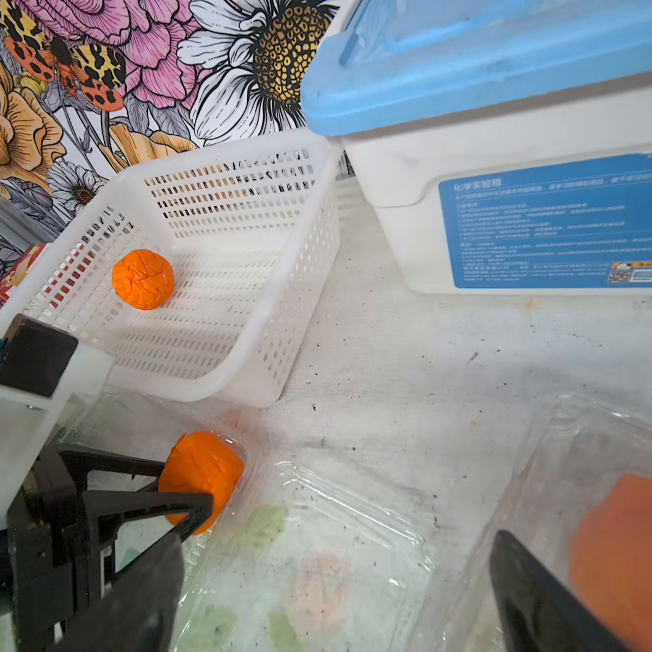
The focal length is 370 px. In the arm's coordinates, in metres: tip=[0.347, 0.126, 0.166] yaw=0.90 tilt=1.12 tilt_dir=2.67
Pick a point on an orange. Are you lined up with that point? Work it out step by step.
Orange: at (142, 275)
Going straight down, the gripper lands at: (434, 587)
Error right in the picture ~ -0.291 m
Error up in the picture ~ 0.294 m
Picture right, in the arm's axes = (cos(yaw), sin(yaw)) = (cos(0.90), sin(0.90)) = (0.622, 0.783)
Picture up, in the arm's axes = (-sin(yaw), cos(yaw)) = (-0.783, 0.622)
Move = error right * picture right + error up * picture up = -0.291 * (0.622, 0.783) + 0.294 * (-0.783, 0.622) = (-0.411, -0.045) m
Goal = tip + move = (0.347, 0.126) + (-0.411, -0.045) = (-0.064, 0.081) m
Distance to move = sqrt((-0.411)**2 + (-0.045)**2) = 0.413 m
Lined up (within 0.02 m)? 0.413 >= 0.02, so no
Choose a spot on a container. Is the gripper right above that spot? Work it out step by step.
Container: at (580, 145)
Going straight down, the gripper lands at: (434, 587)
Error right in the picture ~ 0.118 m
Error up in the picture ~ 0.169 m
Picture right, in the arm's axes = (cos(yaw), sin(yaw)) = (cos(0.90), sin(0.90)) = (0.622, 0.783)
Picture up, in the arm's axes = (-sin(yaw), cos(yaw)) = (-0.783, 0.622)
Move = error right * picture right + error up * picture up = 0.118 * (0.622, 0.783) + 0.169 * (-0.783, 0.622) = (-0.059, 0.198) m
Goal = tip + move = (0.347, 0.126) + (-0.059, 0.198) = (0.288, 0.324) m
Distance to move = sqrt((-0.059)**2 + 0.198**2) = 0.207 m
Lined up (within 0.02 m)? 0.207 >= 0.02, so no
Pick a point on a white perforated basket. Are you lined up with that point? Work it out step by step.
White perforated basket: at (232, 207)
Going straight down, the gripper lands at: (434, 587)
Error right in the picture ~ -0.184 m
Error up in the picture ~ 0.371 m
Picture right, in the arm's axes = (cos(yaw), sin(yaw)) = (cos(0.90), sin(0.90)) = (0.622, 0.783)
Picture up, in the arm's axes = (-sin(yaw), cos(yaw)) = (-0.783, 0.622)
Move = error right * picture right + error up * picture up = -0.184 * (0.622, 0.783) + 0.371 * (-0.783, 0.622) = (-0.405, 0.087) m
Goal = tip + move = (0.347, 0.126) + (-0.405, 0.087) = (-0.058, 0.213) m
Distance to move = sqrt((-0.405)**2 + 0.087**2) = 0.414 m
Lined up (within 0.02 m)? 0.414 >= 0.02, so no
